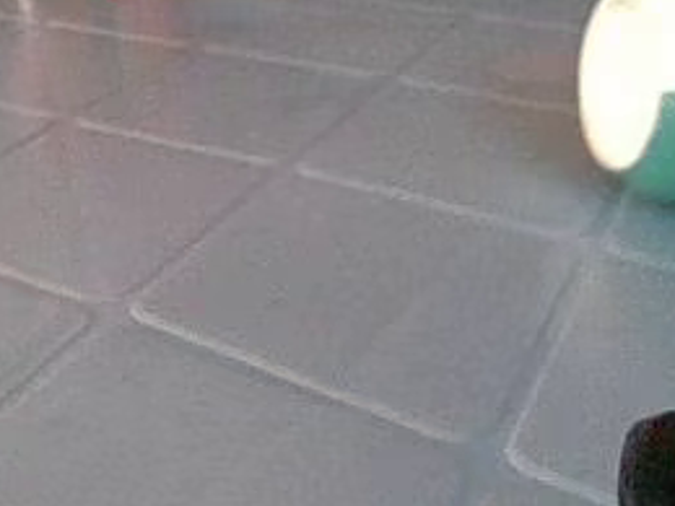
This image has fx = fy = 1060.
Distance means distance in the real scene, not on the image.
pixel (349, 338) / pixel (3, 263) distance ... 109 millimetres
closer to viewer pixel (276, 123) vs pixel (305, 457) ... pixel (305, 457)
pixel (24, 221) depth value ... 332 millimetres
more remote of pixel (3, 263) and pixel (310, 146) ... pixel (310, 146)
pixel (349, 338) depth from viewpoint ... 271 millimetres
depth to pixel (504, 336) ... 274 millimetres
